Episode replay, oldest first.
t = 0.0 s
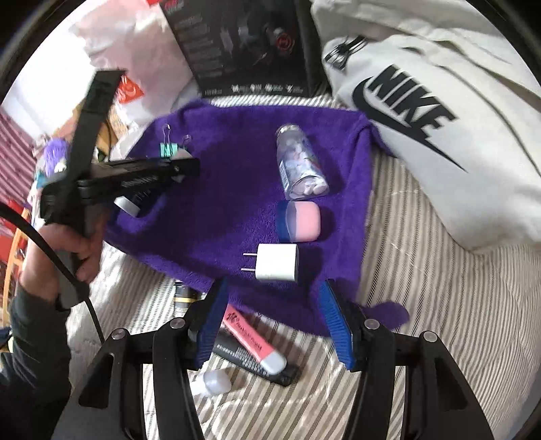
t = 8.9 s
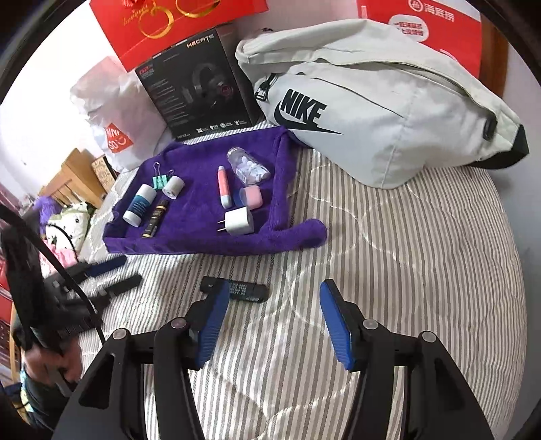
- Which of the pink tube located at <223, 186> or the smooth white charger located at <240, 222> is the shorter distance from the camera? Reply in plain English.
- Should be the smooth white charger.
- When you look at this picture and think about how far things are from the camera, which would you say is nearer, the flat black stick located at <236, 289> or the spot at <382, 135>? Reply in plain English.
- I'd say the spot at <382, 135>.
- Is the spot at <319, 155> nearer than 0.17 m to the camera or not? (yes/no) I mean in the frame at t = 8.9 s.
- No.
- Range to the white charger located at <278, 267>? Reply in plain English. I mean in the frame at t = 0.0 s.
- Looks like 0.142 m.
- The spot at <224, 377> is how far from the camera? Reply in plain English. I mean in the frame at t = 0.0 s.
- The spot at <224, 377> sits about 0.130 m away.
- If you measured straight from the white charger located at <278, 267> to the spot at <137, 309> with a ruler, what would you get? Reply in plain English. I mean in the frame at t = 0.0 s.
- It's about 0.170 m.
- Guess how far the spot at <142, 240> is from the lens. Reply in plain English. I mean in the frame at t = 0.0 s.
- Estimated at 0.211 m.
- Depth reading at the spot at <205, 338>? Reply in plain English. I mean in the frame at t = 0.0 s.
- Looks like 0.071 m.
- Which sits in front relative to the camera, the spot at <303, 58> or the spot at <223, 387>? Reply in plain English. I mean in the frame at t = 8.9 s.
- Going with the spot at <223, 387>.
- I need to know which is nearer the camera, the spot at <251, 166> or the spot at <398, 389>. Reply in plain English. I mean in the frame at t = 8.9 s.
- The spot at <398, 389> is nearer.
